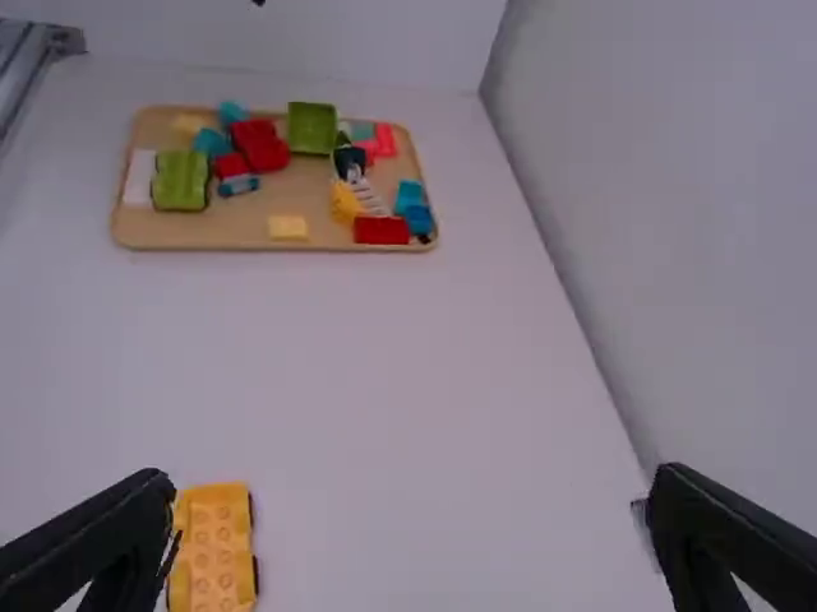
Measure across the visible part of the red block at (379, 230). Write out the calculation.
True size ≈ 6.7 cm
Endpoints: (354, 230), (409, 230)
Size in the image = 409 − 354 = 55 px
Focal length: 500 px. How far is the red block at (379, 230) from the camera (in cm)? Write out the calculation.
Distance = focal length × true size ÷ size in the image = 500 × 6.7 ÷ 55 = 60.9 cm
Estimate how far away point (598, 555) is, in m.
0.44
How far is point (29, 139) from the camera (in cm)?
60.9
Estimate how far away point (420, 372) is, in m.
0.52
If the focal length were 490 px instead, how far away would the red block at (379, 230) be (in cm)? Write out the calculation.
Distance = focal length × true size ÷ size in the image = 490 × 6.7 ÷ 55 = 59.7 cm
